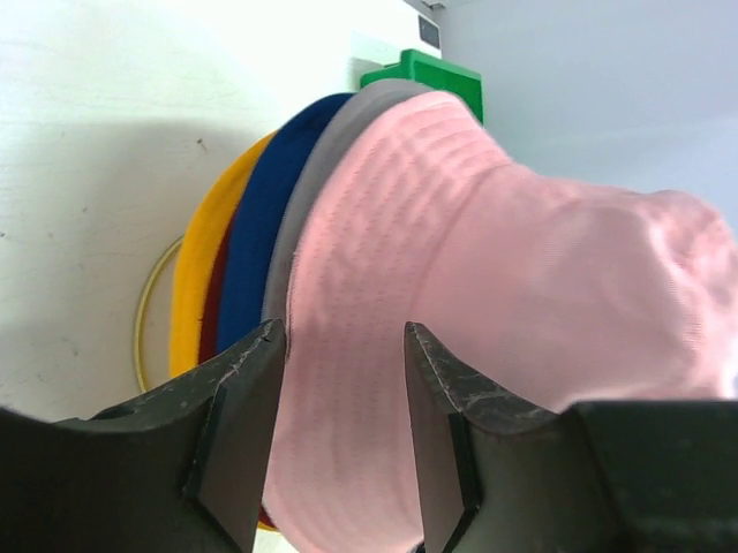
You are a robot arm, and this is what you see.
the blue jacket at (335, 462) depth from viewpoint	Not in the image
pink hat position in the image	(496, 265)
